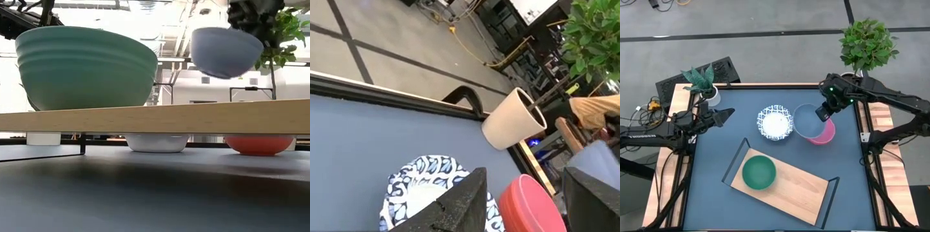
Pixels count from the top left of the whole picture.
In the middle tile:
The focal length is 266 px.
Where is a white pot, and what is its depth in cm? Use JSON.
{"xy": [511, 118], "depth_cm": 66.7}
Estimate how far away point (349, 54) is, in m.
1.984
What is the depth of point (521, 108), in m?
0.652
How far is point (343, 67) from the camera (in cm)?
185.3
